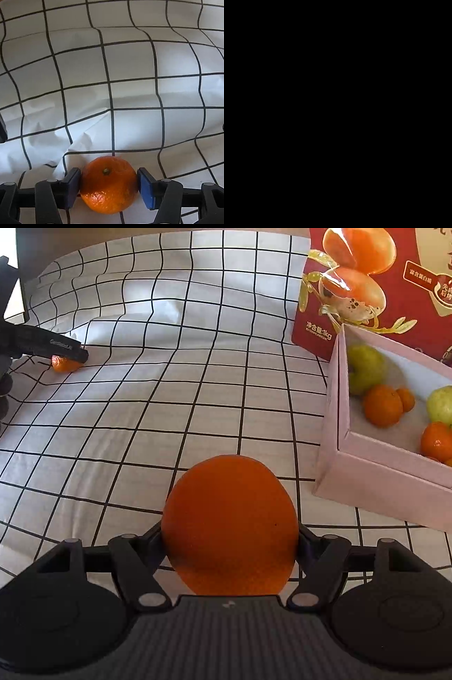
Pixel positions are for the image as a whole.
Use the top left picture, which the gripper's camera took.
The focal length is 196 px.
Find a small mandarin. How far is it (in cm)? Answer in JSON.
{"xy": [108, 185], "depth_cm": 12.2}
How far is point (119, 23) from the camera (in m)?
0.198
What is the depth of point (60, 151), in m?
0.176
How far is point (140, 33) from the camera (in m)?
0.175
